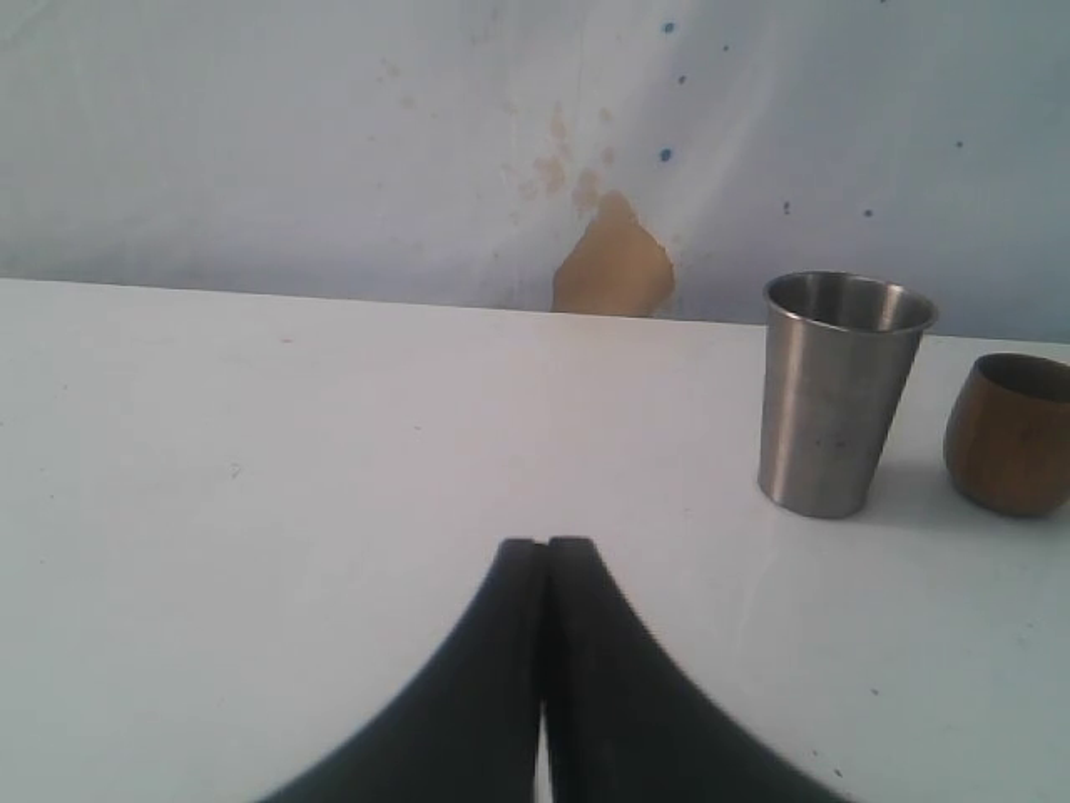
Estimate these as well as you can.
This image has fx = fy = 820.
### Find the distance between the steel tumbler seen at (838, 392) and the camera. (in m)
The steel tumbler seen at (838, 392) sits about 0.436 meters away.

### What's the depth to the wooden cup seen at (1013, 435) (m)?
Maybe 0.455 meters.

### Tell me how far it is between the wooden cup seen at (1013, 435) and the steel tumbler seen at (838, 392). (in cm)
It's about 10.6 centimeters.

